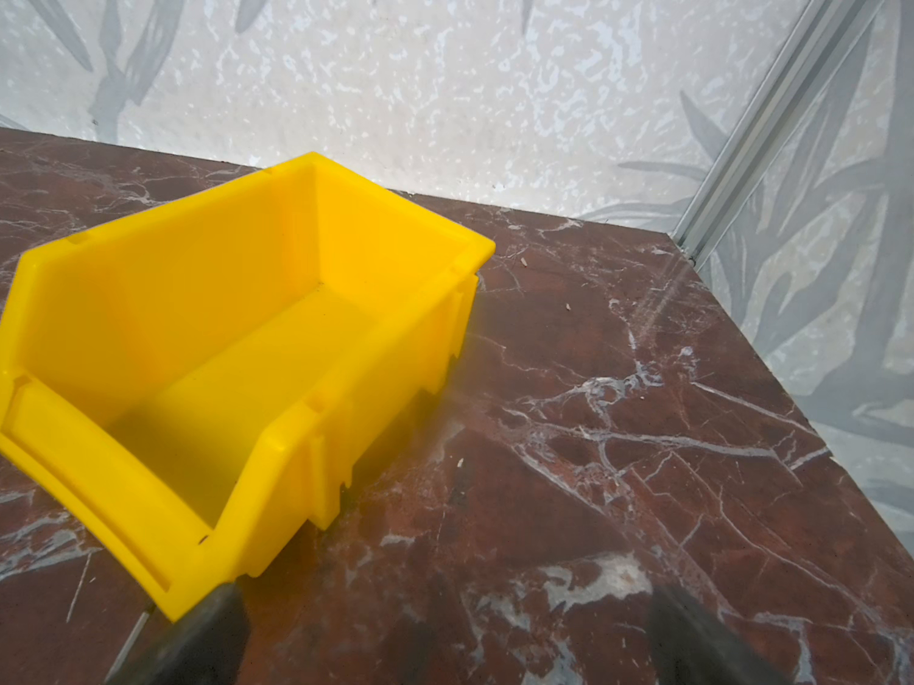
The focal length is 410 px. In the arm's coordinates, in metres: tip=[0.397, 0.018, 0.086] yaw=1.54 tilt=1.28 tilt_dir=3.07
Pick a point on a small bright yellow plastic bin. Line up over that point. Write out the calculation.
Small bright yellow plastic bin: pixel (223, 336)
Where the gripper would land: (414, 684)
Error right in the image ~ -0.116 m
Error up in the image ~ 0.138 m
Image right, in the arm's axes = (cos(yaw), sin(yaw)) = (cos(1.54), sin(1.54)) = (0.031, 1.000)
Image up, in the arm's axes = (-sin(yaw), cos(yaw)) = (-1.000, 0.031)
Move = error right * image right + error up * image up = -0.116 * (0.031, 1.000) + 0.138 * (-1.000, 0.031) = (-0.142, -0.112) m
New position = tip + move = (0.397, 0.018) + (-0.142, -0.112) = (0.255, -0.094) m
Distance to move = sqrt((-0.142)**2 + (-0.112)**2) = 0.181 m
Lined up before moving (within 0.02 m)? 0.181 >= 0.02, so no
